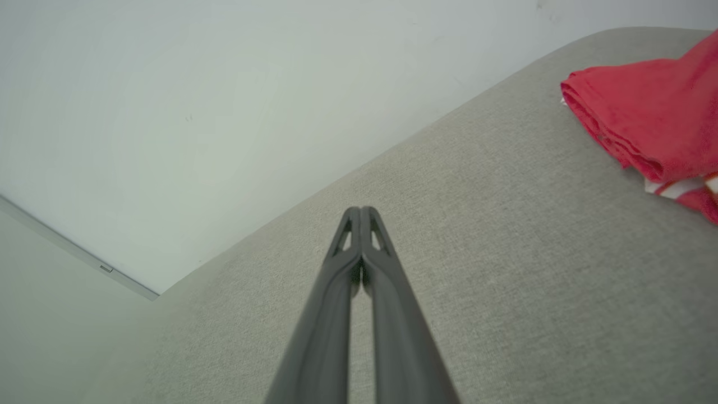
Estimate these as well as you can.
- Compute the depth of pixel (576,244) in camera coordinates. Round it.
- ~18 centimeters
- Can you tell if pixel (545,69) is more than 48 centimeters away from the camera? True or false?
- false
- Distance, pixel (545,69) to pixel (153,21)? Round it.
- ~72 centimeters
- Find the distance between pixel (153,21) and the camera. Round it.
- ~54 centimeters
